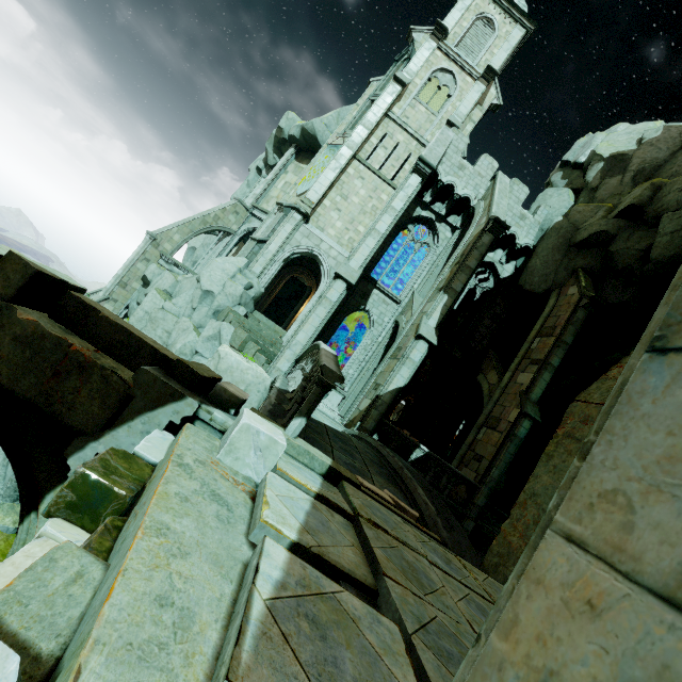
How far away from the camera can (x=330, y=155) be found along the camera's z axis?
67.0 feet

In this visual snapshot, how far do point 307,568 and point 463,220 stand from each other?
22.2 meters

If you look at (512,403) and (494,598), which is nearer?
(494,598)

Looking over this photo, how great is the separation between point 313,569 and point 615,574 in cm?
170

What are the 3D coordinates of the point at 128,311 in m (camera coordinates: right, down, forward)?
(-13.95, -1.92, 22.38)

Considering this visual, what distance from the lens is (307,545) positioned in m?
2.21

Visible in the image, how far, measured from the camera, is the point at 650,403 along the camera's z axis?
673mm

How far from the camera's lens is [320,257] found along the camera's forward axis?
1953cm

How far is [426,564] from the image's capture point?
10.6 ft

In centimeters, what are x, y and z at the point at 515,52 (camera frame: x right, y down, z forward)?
(1299, -2149, 2542)

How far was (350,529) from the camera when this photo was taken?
2986 mm

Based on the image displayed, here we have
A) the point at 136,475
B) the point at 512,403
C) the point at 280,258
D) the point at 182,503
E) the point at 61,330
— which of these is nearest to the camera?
the point at 182,503

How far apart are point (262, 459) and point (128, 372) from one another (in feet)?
6.38

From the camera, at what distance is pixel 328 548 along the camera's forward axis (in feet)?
7.73

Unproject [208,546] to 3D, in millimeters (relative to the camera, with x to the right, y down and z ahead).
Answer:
(-777, 1202, 1998)

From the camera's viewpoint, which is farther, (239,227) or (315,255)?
(239,227)

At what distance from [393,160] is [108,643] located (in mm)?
23555

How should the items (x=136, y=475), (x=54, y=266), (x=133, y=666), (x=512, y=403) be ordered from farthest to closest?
1. (x=54, y=266)
2. (x=512, y=403)
3. (x=136, y=475)
4. (x=133, y=666)

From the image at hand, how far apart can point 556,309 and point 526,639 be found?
2003cm

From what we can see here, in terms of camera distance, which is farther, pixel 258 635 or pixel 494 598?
pixel 494 598

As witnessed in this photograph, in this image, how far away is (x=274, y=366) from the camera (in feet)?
43.5

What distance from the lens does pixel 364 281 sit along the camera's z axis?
20.3 m

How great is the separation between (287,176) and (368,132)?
852cm
